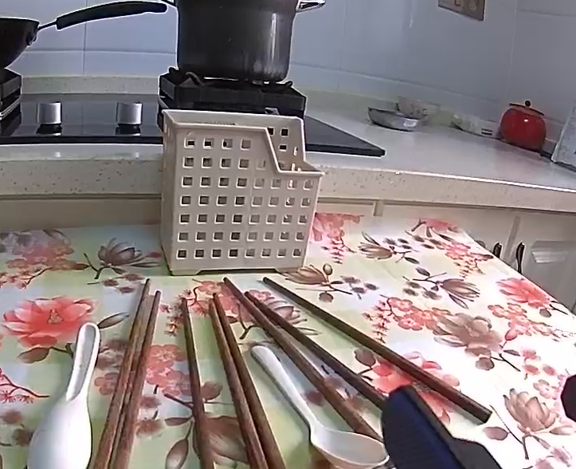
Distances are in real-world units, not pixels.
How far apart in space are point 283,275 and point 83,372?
0.243 meters

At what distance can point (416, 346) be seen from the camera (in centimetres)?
41.2

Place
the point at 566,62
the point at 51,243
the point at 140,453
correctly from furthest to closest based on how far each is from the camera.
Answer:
the point at 566,62 → the point at 51,243 → the point at 140,453

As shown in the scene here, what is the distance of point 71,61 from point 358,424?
3.082 ft

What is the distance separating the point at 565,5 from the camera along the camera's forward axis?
3.662ft

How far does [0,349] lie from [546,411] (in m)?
0.431

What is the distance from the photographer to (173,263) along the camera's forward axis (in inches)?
17.89

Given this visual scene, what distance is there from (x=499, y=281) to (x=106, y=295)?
1.512 ft

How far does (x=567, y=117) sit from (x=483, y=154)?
1.588 feet

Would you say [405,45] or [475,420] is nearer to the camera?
[475,420]

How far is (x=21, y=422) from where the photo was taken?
0.817ft

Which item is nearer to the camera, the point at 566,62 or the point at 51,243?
the point at 51,243

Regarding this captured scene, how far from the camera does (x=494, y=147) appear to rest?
109.8cm

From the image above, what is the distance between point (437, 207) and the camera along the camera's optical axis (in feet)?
2.230

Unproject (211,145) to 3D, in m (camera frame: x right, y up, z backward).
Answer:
(-0.066, 0.078, -0.424)

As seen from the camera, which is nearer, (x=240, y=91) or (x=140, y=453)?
(x=140, y=453)

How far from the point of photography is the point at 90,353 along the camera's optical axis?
0.319 m

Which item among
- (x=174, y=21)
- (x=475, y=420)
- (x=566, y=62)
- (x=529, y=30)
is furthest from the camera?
(x=529, y=30)

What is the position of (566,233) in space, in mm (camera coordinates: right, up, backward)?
(548, 8, -846)

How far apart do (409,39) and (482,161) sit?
53.9 centimetres

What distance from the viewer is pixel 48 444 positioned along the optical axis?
0.223 meters

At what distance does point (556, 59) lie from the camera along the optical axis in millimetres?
1185

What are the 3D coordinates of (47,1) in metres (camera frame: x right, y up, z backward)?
(-0.475, 0.500, -0.856)
